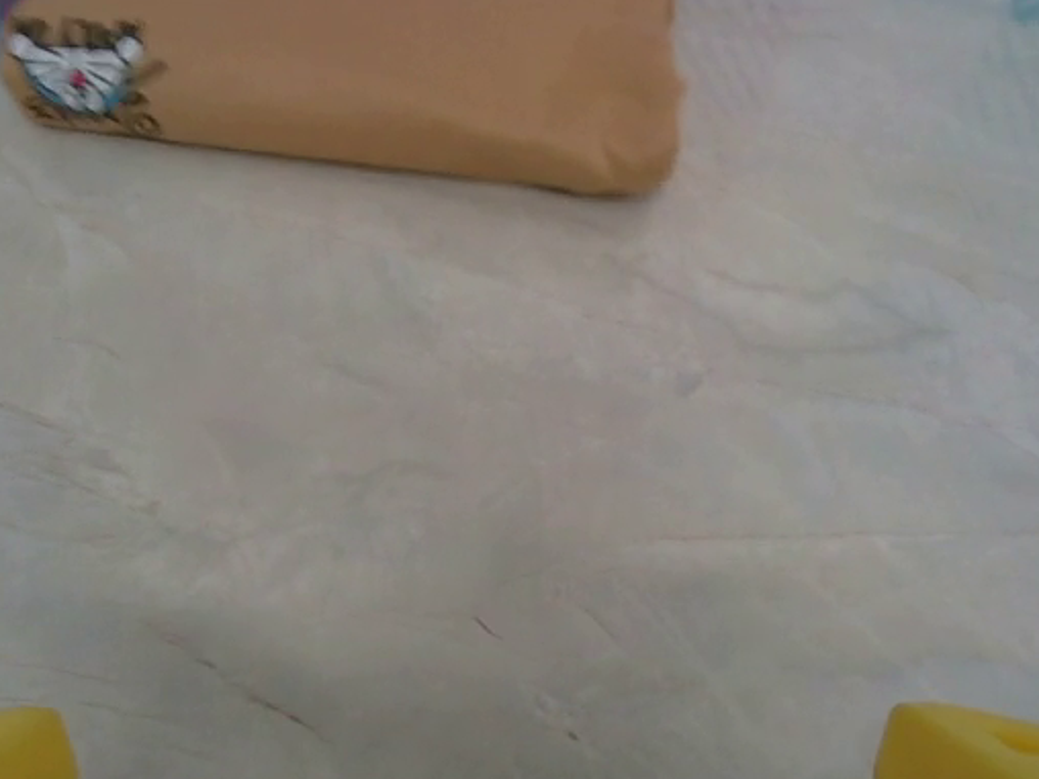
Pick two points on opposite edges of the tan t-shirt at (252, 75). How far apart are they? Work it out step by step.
True size ≈ 21.1 cm
Edges: (1, 75), (675, 75)
Size in pixels = 675 - 1 = 674 px
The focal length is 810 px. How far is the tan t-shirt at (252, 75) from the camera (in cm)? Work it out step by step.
Distance from the camera = focal length · true size / size in pixels = 810 · 21.1 / 674 = 25.4 cm
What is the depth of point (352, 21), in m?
0.256
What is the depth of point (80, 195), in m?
0.242
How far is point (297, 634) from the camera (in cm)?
16.1
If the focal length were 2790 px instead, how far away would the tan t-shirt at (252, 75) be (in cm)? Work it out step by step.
Distance from the camera = focal length · true size / size in pixels = 2790 · 21.1 / 674 = 87.3 cm
